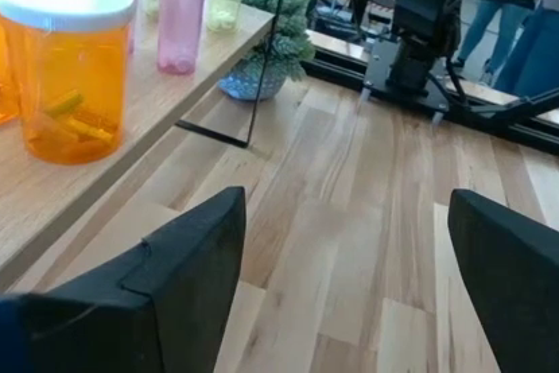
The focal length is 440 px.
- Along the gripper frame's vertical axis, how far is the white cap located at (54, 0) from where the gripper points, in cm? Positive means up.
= 4.8
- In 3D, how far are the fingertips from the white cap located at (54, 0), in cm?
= 12.4
